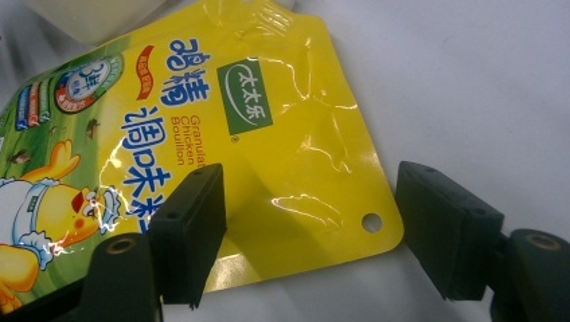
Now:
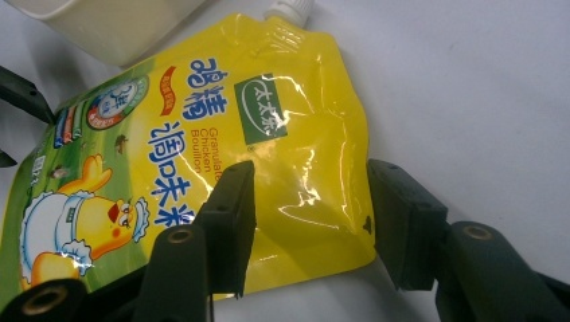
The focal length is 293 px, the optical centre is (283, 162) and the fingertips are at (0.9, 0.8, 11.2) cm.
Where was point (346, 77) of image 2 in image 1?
[335, 65]
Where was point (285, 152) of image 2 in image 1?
[271, 142]
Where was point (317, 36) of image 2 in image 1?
[307, 20]
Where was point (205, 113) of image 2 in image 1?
[185, 99]
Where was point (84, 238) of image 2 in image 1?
[44, 229]
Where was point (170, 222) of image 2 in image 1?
[143, 212]
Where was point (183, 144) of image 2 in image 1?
[163, 132]
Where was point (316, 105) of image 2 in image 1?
[304, 93]
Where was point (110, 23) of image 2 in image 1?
out of view
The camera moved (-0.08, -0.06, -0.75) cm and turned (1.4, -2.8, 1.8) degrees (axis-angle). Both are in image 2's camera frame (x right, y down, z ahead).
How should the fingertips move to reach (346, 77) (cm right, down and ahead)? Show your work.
In image 1: (335, 65)
Lens distortion: small
Corrected for the turn = (335, 65) rotated by (-1.4, 2.8, -1.8) degrees = (346, 70)
Shift in y = 70 - 77 = -7 px, too small to triangulate
Estimated depth: about 12.0 cm
Right of the camera = (x - centre x) * depth / focal length = (346 - 283) * 12.0 / 293 = 2.6 cm
Down from the camera = (y - centre y) * depth / focal length = (77 - 162) * 12.0 / 293 = -3.5 cm
Offset = (right, down, depth) - fingertips = (2.6, -3.5, 12.0) - (0.9, 0.8, 11.2) = (1.7, -4.3, 0.8) cm
If I closed now, would that point be between the fingertips? no
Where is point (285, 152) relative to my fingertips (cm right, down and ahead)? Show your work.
In image 1: (271, 142)
Lens distortion: small
Corrected for the turn = (271, 142) rotated by (-1.4, 2.8, -1.8) degrees = (285, 149)
Shift in y = 149 - 152 = -3 px, too small to triangulate
Estimated depth: about 10.7 cm
Right of the camera = (x - centre x) * depth / focal length = (285 - 283) * 10.7 / 293 = 0.1 cm
Down from the camera = (y - centre y) * depth / focal length = (152 - 162) * 10.7 / 293 = -0.4 cm
Offset = (right, down, depth) - fingertips = (0.1, -0.4, 10.7) - (0.9, 0.8, 11.2) = (-0.8, -1.2, -0.5) cm
If I closed now, would that point be between the fingertips? maybe
